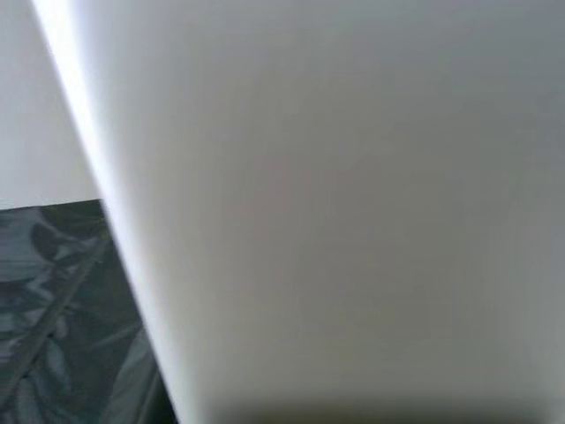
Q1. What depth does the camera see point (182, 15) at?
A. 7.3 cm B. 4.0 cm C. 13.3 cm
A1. B.

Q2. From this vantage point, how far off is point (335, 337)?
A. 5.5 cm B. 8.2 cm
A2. A.

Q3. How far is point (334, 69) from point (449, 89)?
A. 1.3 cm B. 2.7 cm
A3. A.

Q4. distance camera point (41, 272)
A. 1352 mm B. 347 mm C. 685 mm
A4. B.

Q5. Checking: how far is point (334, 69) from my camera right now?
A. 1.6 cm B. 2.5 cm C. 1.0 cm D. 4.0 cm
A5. D.

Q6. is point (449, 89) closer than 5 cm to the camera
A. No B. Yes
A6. B.

